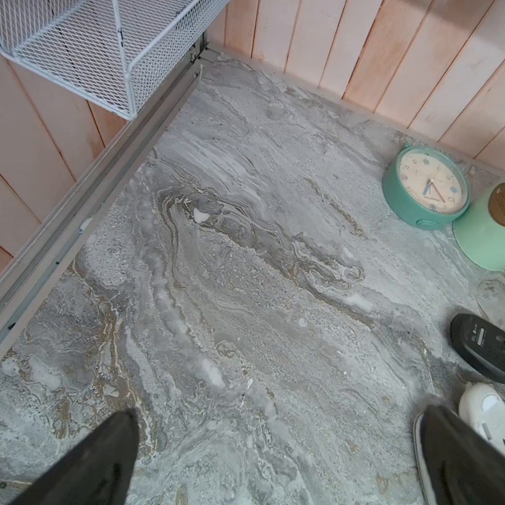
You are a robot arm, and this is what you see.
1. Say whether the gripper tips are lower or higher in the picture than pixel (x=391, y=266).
Lower
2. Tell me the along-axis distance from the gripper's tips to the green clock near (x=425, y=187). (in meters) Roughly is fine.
Approx. 0.37 meters
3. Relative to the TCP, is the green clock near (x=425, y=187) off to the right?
Yep
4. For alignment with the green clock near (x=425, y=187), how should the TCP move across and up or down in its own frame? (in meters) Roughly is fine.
Right by 0.21 meters, then down by 0.04 meters
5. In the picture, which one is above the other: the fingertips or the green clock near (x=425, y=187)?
The green clock near (x=425, y=187)
